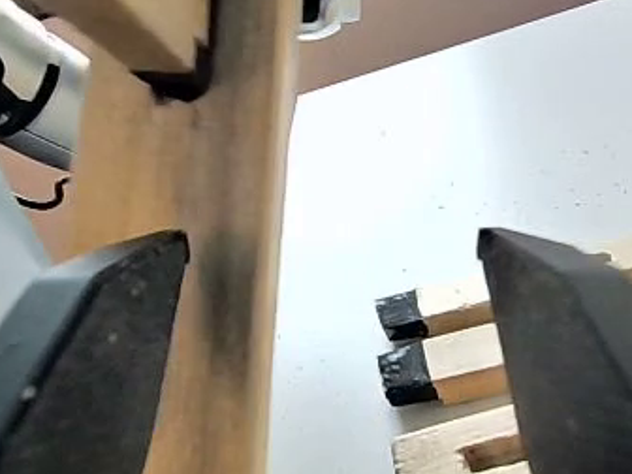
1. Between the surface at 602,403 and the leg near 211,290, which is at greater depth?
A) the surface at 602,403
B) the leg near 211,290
B) the leg near 211,290
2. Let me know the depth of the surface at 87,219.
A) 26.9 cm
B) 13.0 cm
B) 13.0 cm
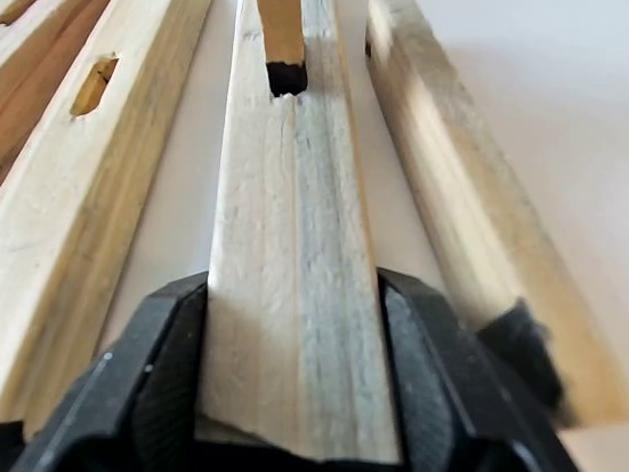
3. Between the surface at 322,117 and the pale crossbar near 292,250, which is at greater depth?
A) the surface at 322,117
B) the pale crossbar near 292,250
A) the surface at 322,117
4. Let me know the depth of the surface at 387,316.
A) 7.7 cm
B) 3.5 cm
A) 7.7 cm
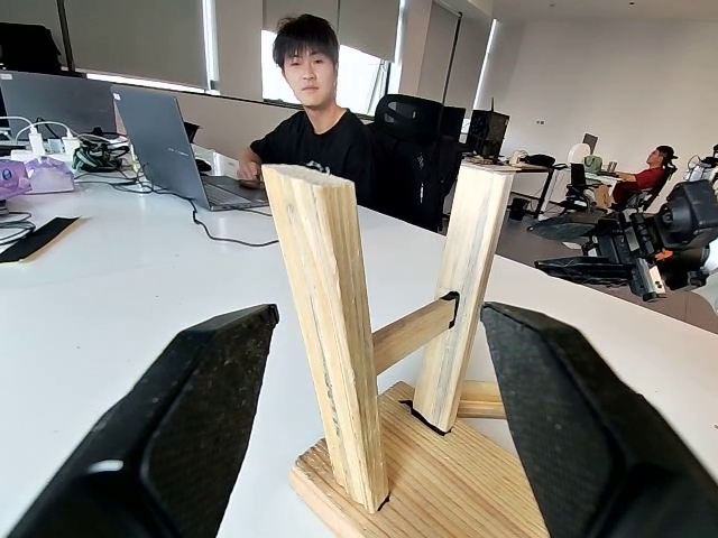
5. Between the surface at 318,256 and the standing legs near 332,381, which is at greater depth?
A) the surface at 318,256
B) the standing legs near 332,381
B) the standing legs near 332,381
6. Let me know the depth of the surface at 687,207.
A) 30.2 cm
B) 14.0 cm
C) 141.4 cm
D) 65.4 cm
A) 30.2 cm
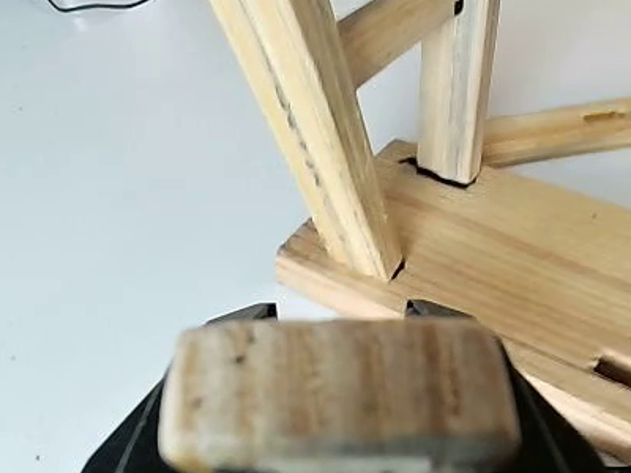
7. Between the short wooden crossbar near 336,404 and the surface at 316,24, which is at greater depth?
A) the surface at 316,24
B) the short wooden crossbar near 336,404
A) the surface at 316,24
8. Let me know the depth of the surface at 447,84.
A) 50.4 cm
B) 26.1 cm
B) 26.1 cm
